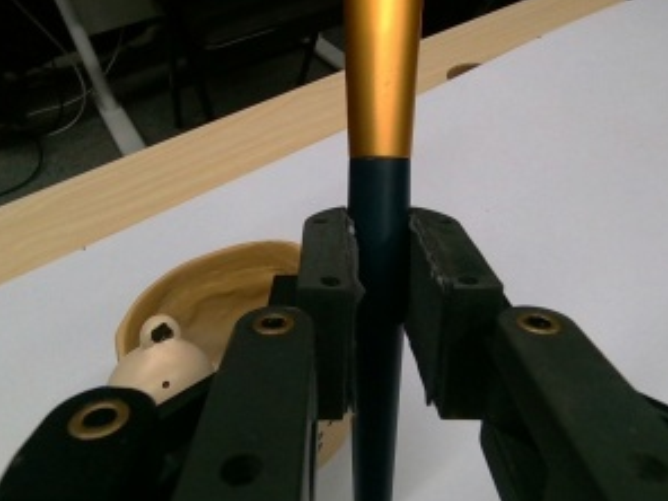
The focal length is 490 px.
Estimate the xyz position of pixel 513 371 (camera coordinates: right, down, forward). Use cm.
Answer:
(2.5, 1.7, 6.7)

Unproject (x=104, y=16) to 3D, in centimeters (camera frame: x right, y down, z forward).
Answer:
(-63.0, -64.4, 135.5)

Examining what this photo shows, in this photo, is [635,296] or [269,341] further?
[635,296]

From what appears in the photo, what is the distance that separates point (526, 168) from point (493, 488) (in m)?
0.20

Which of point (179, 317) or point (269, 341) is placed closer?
point (269, 341)

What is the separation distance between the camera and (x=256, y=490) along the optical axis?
47 mm

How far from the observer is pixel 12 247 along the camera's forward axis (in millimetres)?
329

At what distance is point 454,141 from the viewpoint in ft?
1.10

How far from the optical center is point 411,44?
0.279 feet

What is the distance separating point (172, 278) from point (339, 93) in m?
0.30

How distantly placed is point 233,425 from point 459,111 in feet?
1.12

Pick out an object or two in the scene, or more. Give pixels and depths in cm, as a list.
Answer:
- slim brush (380,116): 8.7 cm

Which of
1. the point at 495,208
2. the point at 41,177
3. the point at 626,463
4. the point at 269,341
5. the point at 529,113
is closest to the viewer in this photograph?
the point at 626,463

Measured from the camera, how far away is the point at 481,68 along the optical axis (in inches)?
15.47

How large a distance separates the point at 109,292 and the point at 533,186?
0.26m

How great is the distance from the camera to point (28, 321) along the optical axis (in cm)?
26.2

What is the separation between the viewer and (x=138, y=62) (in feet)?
5.65

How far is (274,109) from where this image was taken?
41.8 cm
